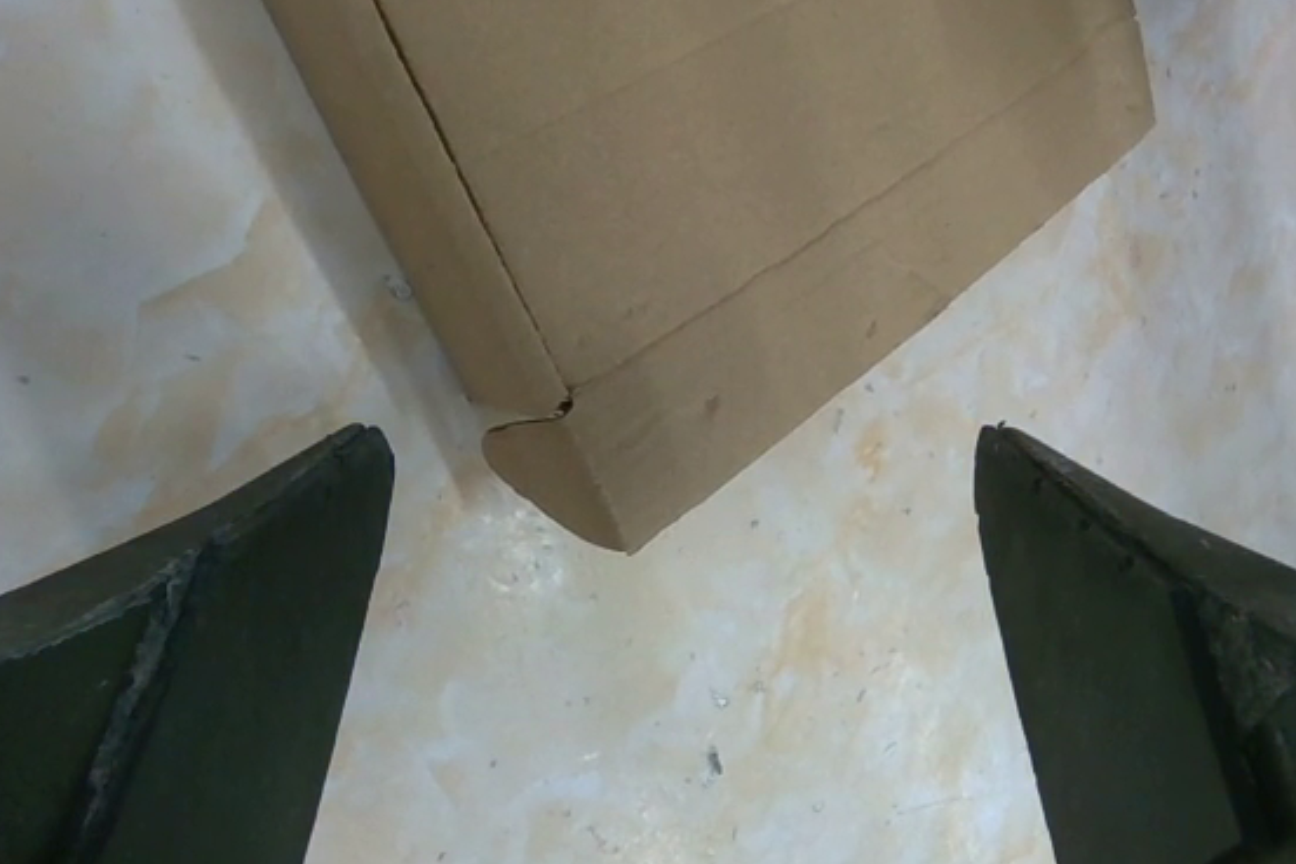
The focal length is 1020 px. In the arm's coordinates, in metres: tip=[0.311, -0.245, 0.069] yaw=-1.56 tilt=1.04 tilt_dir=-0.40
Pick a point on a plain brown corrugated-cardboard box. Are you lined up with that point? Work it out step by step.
Plain brown corrugated-cardboard box: at (700, 5)
Spot straight below the gripper: (594, 445)
Error right in the picture ~ 0.019 m
Error up in the picture ~ 0.078 m
Picture right, in the arm's axes = (cos(yaw), sin(yaw)) = (cos(-1.56), sin(-1.56)) = (0.011, -1.000)
Picture up, in the arm's axes = (-sin(yaw), cos(yaw)) = (1.000, 0.011)
Move = error right * picture right + error up * picture up = 0.019 * (0.011, -1.000) + 0.078 * (1.000, 0.011) = (0.078, -0.018) m
New position = tip + move = (0.311, -0.245) + (0.078, -0.018) = (0.389, -0.263) m
Distance to move = sqrt(0.078**2 + (-0.018)**2) = 0.080 m
Lined up (within 0.02 m)? 0.080 >= 0.02, so no
